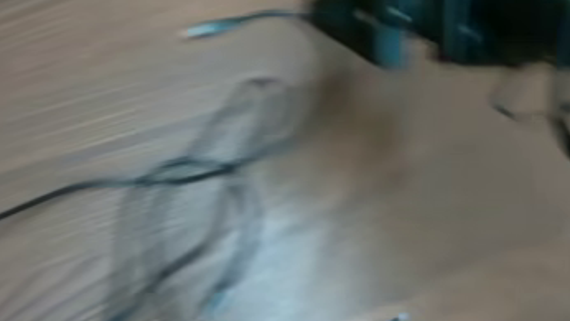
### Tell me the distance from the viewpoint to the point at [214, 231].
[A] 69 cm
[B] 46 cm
B

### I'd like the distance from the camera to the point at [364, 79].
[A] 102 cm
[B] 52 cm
B

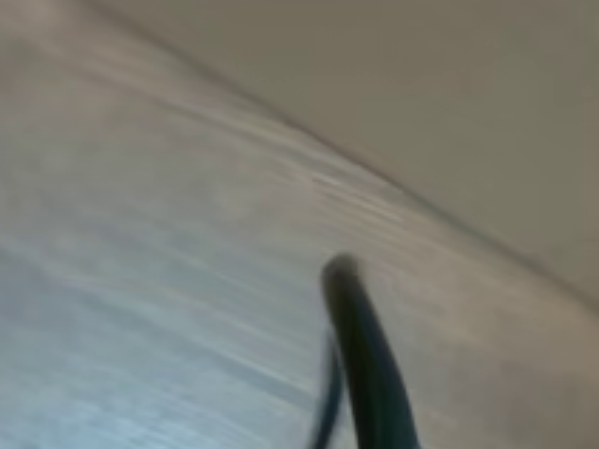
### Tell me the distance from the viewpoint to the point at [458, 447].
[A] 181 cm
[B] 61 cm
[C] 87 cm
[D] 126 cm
B

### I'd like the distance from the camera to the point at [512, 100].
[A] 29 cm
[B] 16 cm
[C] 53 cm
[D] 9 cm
C

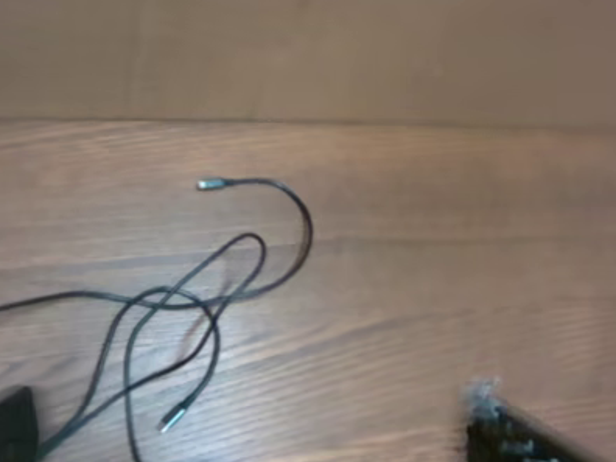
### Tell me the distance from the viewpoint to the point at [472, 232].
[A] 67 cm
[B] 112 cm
A

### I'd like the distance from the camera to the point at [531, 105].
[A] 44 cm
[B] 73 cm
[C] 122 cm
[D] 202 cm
B

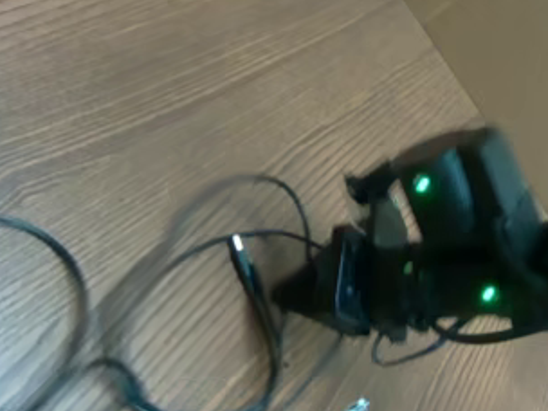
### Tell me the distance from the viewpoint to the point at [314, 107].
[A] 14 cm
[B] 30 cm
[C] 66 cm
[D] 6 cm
C

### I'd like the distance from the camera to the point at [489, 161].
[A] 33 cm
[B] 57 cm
A

